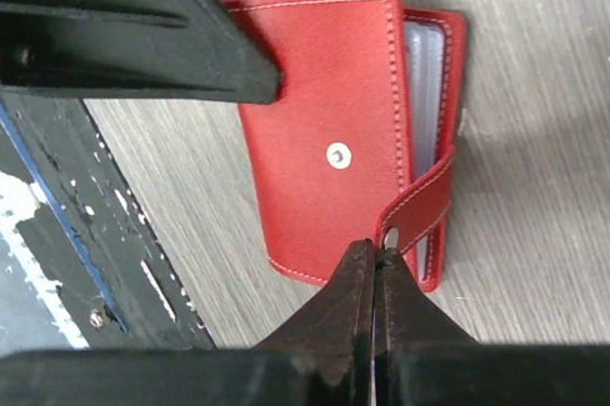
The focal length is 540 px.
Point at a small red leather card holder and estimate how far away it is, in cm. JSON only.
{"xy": [335, 136], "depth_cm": 17.7}
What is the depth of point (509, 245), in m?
0.197
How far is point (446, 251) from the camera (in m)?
0.209
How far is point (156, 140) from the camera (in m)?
0.248
